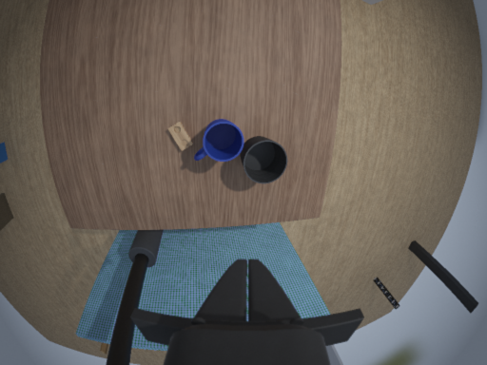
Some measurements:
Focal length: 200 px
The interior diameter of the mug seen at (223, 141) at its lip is 7.2 cm.
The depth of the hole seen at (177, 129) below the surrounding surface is 0.6 cm.
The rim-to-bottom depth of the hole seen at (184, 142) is 0.4 cm.
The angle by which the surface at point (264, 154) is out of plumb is 90°.
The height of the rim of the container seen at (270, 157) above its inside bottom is 6.8 cm.
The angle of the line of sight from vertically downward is 26°.
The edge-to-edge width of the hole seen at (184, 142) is 1.6 cm.
